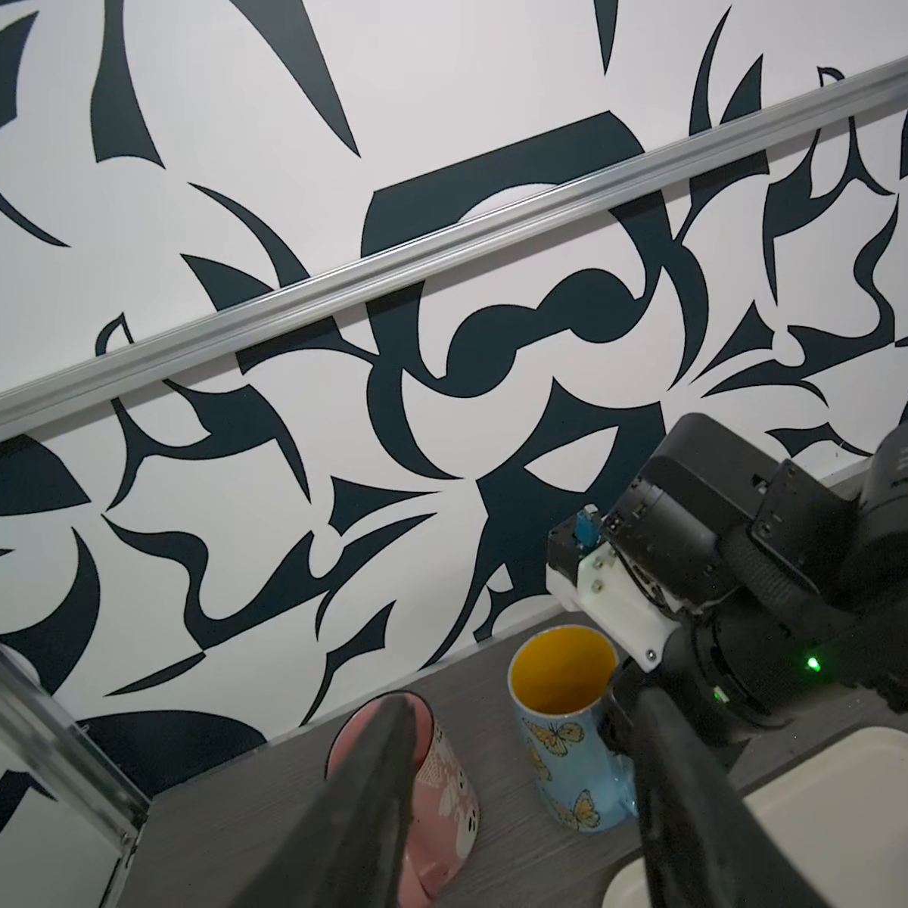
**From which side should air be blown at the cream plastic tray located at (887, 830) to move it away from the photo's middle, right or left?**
Left

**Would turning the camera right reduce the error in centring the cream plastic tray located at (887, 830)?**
Yes

